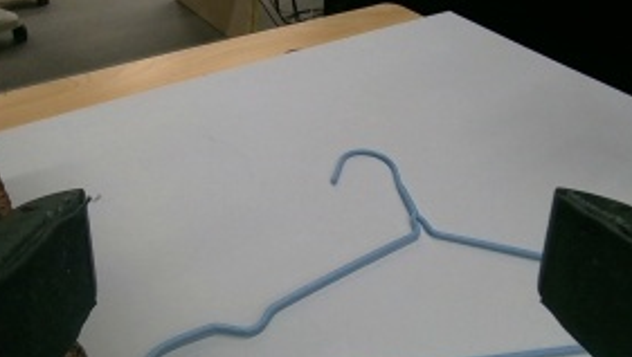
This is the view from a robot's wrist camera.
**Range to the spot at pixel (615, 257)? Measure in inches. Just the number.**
3.2

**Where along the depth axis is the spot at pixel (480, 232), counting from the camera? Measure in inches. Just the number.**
14.7

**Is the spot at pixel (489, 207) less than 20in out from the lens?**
Yep.

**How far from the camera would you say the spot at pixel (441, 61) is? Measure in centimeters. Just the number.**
58.3

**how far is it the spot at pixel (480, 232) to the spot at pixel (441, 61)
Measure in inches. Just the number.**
10.8

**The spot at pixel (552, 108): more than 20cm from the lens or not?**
Yep.

